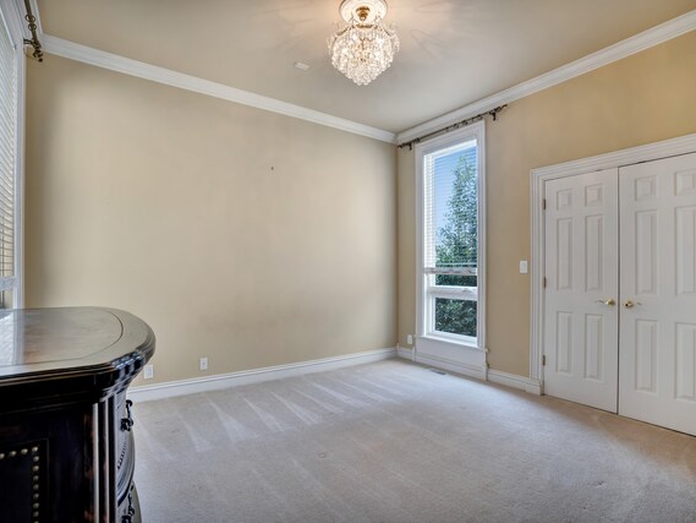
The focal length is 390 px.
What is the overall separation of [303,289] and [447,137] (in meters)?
2.44

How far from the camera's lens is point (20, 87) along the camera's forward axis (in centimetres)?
284

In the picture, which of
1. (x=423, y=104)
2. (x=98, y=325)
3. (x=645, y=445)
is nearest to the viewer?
(x=98, y=325)

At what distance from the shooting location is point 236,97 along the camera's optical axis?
13.1ft

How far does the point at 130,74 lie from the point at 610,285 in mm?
4507

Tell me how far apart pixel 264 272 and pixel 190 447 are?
193cm

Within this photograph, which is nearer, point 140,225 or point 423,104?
point 140,225

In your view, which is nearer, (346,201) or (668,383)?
(668,383)

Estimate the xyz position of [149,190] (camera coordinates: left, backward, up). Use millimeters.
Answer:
(1784, -3515, 639)

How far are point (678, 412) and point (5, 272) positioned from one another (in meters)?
4.71

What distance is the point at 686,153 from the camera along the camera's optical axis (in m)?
2.90

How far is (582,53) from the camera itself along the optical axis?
10.8 ft

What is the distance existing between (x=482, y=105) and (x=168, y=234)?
136 inches

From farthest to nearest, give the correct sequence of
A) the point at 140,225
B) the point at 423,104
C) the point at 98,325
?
the point at 423,104
the point at 140,225
the point at 98,325

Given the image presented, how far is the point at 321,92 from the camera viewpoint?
13.1ft

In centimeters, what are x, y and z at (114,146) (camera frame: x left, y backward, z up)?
(201, -336, 99)

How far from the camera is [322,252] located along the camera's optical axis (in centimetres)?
464

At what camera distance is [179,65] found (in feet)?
11.4

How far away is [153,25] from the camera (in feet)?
9.47

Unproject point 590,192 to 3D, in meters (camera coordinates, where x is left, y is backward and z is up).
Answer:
(-2.10, -3.43, 0.59)

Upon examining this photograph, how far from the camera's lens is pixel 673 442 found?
9.02ft

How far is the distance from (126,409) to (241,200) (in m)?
3.11

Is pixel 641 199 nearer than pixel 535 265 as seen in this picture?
Yes
